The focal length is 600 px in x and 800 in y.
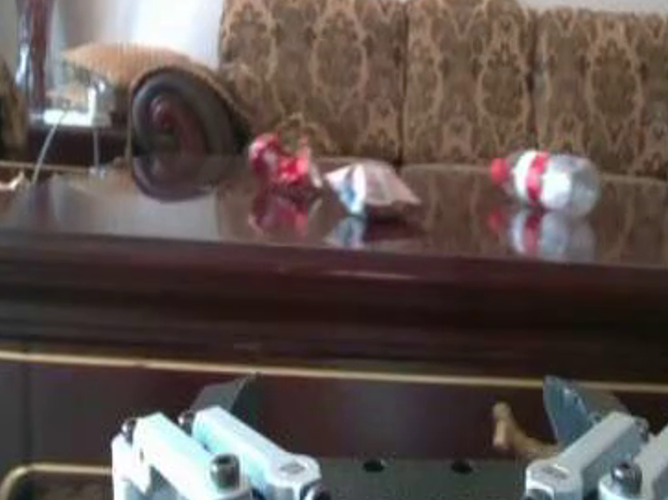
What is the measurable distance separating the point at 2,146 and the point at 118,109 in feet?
2.166

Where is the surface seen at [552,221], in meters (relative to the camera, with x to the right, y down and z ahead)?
(0.286, -0.028, 0.763)

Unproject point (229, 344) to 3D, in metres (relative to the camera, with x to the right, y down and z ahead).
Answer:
(-0.107, 0.072, 0.632)

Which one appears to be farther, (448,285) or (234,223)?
(234,223)

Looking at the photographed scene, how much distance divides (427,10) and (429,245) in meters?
1.903

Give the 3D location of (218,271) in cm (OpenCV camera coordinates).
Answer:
(-11.1, 1.4, 58.9)

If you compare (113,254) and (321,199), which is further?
(321,199)

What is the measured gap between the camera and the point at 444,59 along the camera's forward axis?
2323 millimetres

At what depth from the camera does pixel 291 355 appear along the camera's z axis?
0.632 meters

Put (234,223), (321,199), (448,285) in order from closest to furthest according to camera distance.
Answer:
1. (448,285)
2. (234,223)
3. (321,199)

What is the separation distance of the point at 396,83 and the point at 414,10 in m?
0.250

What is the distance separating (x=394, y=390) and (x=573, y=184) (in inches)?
14.82

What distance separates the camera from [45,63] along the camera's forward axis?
8.291ft

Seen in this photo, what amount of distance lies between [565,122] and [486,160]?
378 millimetres

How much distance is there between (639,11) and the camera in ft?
8.341

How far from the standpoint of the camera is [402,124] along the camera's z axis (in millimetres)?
2325

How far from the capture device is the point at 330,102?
7.567 ft

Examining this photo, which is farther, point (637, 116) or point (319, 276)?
point (637, 116)

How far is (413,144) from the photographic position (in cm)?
231.4

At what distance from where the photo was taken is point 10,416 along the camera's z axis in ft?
2.148

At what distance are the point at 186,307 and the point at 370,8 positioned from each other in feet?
6.232

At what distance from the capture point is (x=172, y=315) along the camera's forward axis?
2.048 ft

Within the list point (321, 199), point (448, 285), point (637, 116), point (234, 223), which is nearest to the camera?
point (448, 285)
